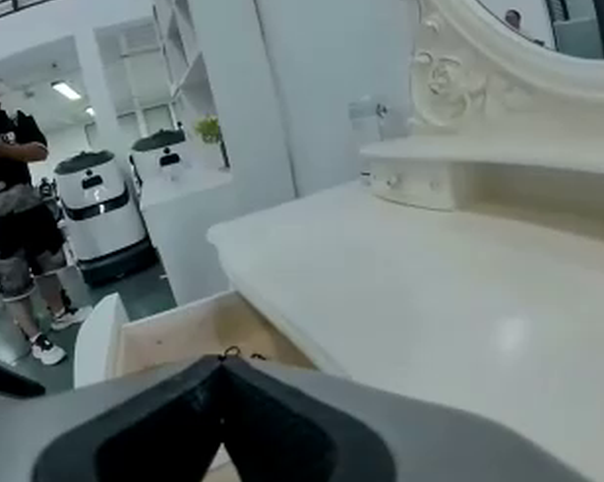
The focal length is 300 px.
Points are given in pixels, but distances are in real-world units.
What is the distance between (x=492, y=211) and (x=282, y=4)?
86.6 centimetres

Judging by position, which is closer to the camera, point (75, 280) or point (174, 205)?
point (174, 205)

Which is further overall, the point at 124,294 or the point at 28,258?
the point at 124,294

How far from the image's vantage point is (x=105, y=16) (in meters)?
2.096

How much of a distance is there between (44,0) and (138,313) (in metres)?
3.465

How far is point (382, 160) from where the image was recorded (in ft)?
1.651

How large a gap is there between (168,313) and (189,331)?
4.5 cm

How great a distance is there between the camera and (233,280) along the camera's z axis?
38.2 centimetres

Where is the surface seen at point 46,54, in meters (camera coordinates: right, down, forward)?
(-2.734, -2.097, 2.083)

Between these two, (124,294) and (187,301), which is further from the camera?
(124,294)

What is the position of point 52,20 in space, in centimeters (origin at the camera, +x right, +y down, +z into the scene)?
(-243.9, -229.3, 182.3)

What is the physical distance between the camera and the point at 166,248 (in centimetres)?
101.0

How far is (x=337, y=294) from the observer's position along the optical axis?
300 mm

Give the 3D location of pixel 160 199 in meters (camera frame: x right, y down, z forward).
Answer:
(-0.513, -0.149, 0.987)

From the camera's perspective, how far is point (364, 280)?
315mm

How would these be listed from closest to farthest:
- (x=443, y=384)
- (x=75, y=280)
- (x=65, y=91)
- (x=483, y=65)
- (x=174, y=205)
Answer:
(x=443, y=384) → (x=483, y=65) → (x=174, y=205) → (x=75, y=280) → (x=65, y=91)

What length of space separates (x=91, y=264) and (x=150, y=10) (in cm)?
272.8

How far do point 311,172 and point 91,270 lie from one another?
2057 mm

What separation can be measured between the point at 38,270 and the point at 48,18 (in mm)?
2752

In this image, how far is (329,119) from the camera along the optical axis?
84.2 cm

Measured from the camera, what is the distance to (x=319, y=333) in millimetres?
247

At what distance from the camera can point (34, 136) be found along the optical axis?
46.26 inches

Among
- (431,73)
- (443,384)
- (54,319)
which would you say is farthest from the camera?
(54,319)
